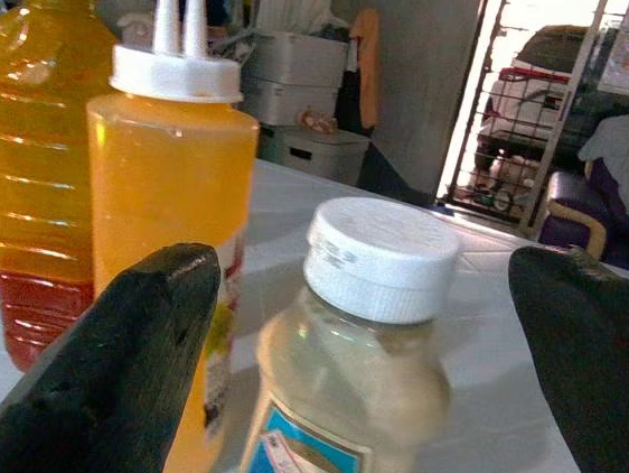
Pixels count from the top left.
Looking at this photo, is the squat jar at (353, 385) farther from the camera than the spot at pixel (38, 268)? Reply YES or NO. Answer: NO
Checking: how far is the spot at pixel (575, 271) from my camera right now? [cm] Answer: Depth: 7.9 centimeters.
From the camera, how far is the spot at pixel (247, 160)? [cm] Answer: About 15.5 centimeters from the camera.
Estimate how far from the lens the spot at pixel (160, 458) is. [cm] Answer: Maybe 7.4 centimeters.
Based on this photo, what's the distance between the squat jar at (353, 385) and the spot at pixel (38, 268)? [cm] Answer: It's about 16.5 centimeters.
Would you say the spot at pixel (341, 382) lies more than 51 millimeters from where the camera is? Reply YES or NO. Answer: YES
